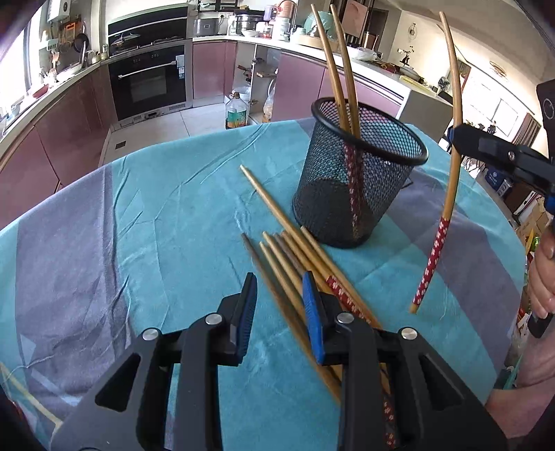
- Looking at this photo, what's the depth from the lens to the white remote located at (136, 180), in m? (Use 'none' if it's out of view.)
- none
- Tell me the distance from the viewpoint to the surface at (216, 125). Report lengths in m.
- Around 1.70 m.
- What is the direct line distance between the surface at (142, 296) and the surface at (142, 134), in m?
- Around 2.02 m.
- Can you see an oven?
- Yes.
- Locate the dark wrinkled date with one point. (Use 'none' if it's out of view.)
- none
